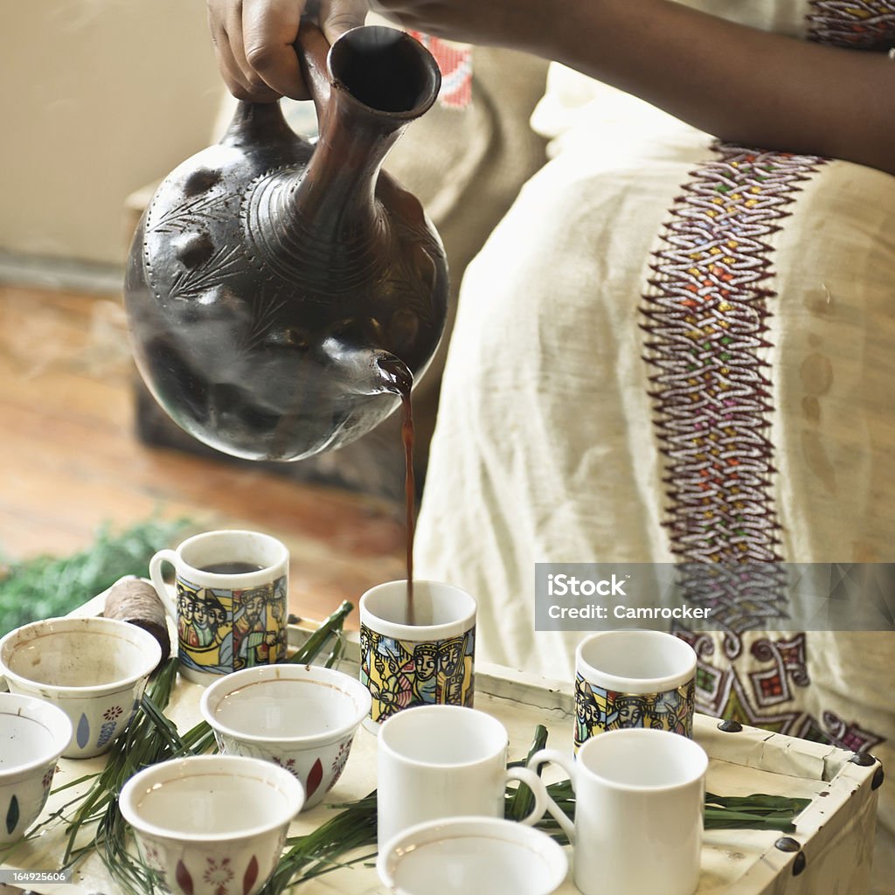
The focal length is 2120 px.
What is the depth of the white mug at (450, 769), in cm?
96.0
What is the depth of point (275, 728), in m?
1.041
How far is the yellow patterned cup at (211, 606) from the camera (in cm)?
113.4
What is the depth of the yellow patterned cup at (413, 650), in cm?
107.7
